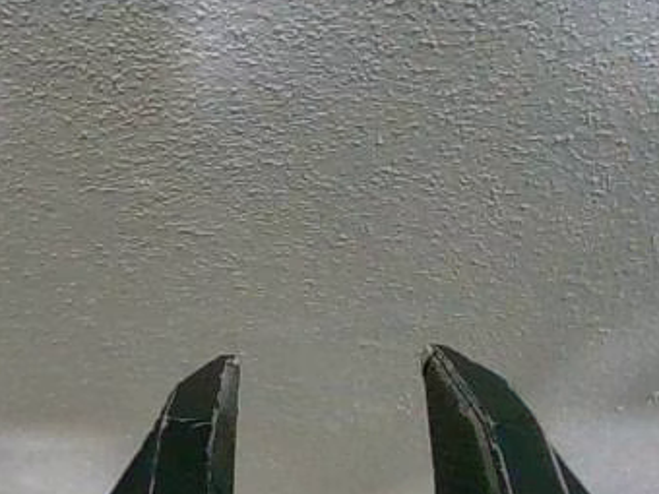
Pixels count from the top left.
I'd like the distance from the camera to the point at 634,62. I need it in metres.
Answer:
0.226 metres.
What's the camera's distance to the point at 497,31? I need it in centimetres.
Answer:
21.3 centimetres, roughly.
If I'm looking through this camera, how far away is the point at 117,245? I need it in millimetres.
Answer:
The point at 117,245 sits about 284 millimetres away.
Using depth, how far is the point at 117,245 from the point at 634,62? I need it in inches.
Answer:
Around 6.9 inches, point to point.
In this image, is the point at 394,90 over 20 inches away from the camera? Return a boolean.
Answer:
false
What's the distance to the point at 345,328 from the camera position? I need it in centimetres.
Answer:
I'd say 33.5 centimetres.
